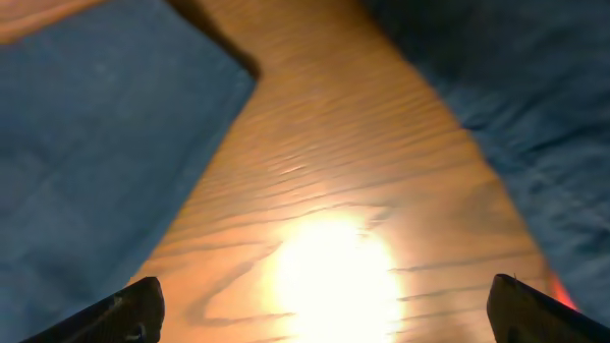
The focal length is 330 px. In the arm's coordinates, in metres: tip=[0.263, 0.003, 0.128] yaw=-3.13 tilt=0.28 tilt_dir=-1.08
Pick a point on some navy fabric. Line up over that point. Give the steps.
Navy fabric: pixel (125, 91)
Spot straight below the gripper: (350, 196)
Error right in the image ≈ -0.166 m
Error up in the image ≈ 0.073 m
Image right, in the arm's axes = (cos(yaw), sin(yaw)) = (cos(-3.13), sin(-3.13)) = (-1.000, -0.012)
Image up, in the arm's axes = (-sin(yaw), cos(yaw)) = (0.012, -1.000)
Move = error right × image right + error up × image up = -0.166 × (-1.000, -0.012) + 0.073 × (0.012, -1.000) = (0.167, -0.071) m
Goal = tip + move = (0.263, 0.003) + (0.167, -0.071) = (0.430, -0.068) m
Length of the move = √(0.167² + (-0.071)²) = 0.181 m
Already lined up (within 0.02 m)? 0.181 ≥ 0.02, so no
